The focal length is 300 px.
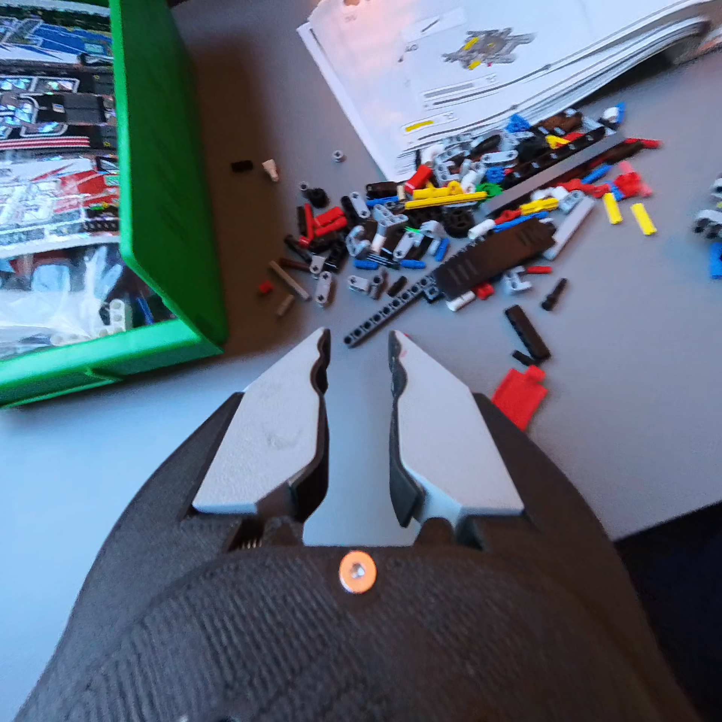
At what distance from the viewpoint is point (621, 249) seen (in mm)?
208

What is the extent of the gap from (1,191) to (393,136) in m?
0.252

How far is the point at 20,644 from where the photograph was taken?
0.570 feet

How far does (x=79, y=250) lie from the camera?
178mm

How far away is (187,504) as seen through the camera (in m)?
0.064

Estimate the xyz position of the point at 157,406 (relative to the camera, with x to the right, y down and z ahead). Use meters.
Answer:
(-0.135, 0.030, 0.201)

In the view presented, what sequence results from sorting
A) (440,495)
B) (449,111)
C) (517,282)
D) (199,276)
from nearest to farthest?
1. (440,495)
2. (199,276)
3. (517,282)
4. (449,111)

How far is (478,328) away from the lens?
0.659 feet

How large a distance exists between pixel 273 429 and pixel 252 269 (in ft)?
0.566

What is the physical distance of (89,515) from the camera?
0.616ft

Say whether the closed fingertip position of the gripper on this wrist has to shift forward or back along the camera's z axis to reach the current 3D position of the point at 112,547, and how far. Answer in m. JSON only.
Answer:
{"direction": "back", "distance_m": 0.096}

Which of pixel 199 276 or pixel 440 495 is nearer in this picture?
pixel 440 495

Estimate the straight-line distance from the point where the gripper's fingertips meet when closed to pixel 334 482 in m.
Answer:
0.096

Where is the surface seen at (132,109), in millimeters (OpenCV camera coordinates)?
(-98, -108, 130)

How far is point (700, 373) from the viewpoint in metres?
0.186

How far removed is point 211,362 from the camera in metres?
0.206

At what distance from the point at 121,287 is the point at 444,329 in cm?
20.1

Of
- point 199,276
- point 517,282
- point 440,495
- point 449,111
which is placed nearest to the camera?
point 440,495

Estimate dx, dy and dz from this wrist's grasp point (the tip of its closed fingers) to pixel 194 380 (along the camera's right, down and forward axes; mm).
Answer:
(-112, 28, 52)

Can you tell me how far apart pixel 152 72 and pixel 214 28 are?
0.187 metres

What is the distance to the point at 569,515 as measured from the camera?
0.062 m

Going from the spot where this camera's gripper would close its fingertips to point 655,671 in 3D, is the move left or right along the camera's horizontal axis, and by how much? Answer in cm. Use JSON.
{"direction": "right", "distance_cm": 4.2}

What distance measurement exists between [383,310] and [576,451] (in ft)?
0.476

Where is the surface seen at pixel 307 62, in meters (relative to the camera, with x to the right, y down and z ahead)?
(-0.047, -0.259, 0.263)

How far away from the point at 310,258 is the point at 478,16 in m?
0.255

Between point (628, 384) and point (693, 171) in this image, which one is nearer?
point (628, 384)

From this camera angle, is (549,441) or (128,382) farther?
(128,382)
